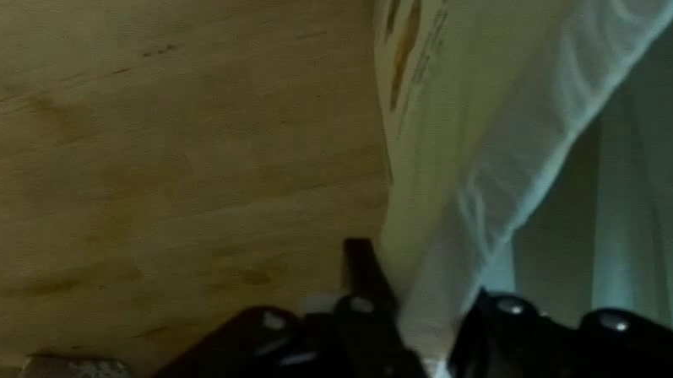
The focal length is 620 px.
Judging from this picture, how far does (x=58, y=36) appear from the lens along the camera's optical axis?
1.026 ft

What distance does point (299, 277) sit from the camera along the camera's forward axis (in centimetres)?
43.0

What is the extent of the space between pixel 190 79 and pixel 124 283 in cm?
17.0

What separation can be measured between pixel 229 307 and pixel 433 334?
32.9cm

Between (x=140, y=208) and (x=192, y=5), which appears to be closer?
(x=192, y=5)

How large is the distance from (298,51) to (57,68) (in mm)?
129

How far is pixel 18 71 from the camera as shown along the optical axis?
32.3 cm

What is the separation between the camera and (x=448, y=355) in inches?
5.53

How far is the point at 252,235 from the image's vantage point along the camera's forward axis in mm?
404

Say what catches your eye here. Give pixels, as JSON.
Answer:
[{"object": "bin", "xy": [457, 132]}]

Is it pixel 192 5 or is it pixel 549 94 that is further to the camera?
pixel 192 5

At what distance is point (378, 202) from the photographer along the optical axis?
0.394m

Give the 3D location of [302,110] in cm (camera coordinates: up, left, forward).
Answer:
(4.4, 1.9, 34.9)

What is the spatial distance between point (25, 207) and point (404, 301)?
0.322 meters

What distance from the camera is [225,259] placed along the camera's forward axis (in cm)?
41.6

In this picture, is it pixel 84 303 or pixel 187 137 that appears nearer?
pixel 187 137

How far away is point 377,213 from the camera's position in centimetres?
39.9

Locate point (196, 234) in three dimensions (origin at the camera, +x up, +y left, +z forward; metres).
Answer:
(-0.030, 0.092, 0.400)
